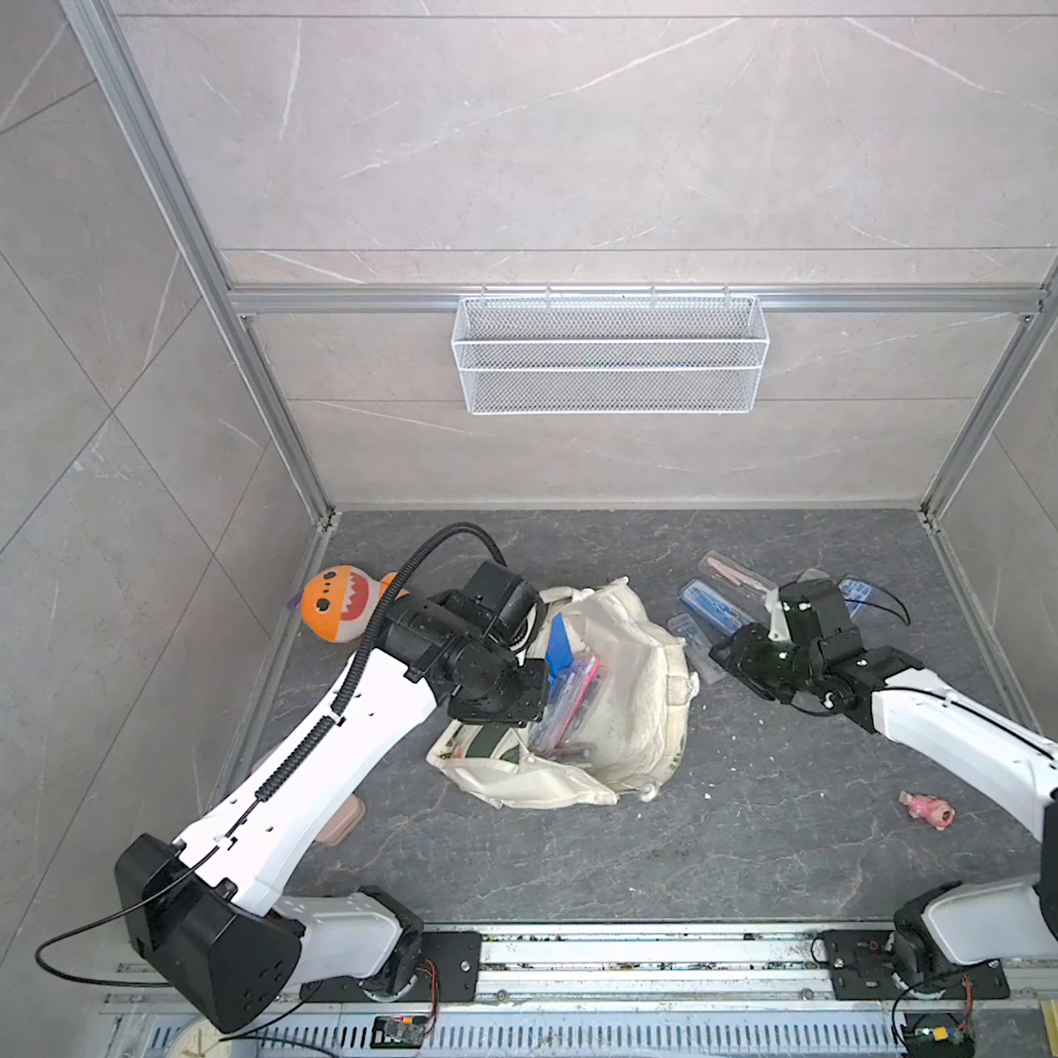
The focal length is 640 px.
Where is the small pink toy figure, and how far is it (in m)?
(930, 809), 0.842 m
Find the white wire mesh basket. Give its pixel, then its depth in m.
(591, 370), 1.007 m
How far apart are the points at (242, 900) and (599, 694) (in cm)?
59.5
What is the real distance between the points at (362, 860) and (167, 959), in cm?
42.9
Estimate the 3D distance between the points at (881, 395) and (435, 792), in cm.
94.8
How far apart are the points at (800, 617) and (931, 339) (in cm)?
59.5
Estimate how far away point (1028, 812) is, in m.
0.480
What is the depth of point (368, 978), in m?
0.620
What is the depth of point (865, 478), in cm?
122.7
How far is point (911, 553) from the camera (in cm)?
117.3
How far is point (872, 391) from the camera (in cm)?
108.4
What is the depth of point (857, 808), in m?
0.873
